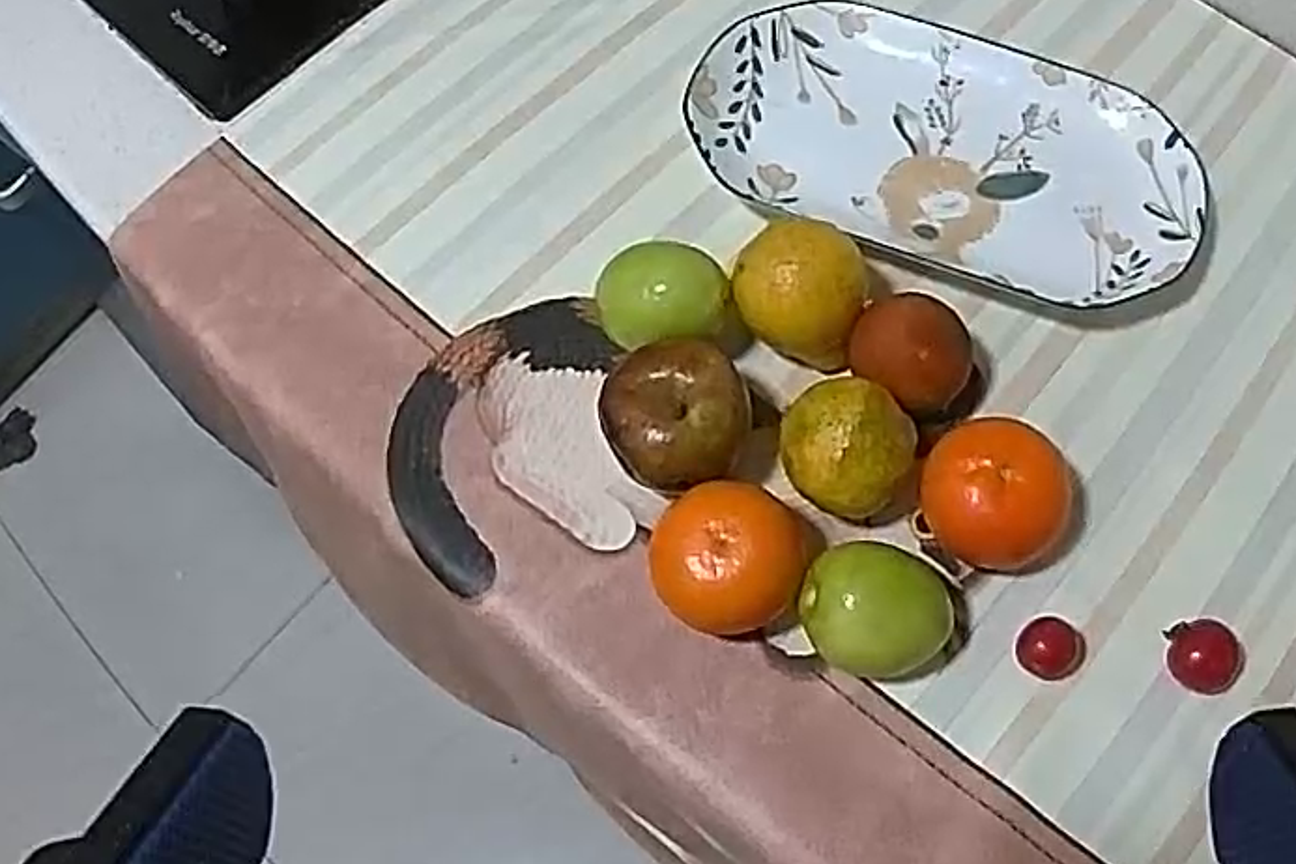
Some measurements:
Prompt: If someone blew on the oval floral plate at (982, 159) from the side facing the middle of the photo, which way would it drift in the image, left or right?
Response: Right

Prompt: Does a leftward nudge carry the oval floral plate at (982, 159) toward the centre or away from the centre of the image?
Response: Toward the centre

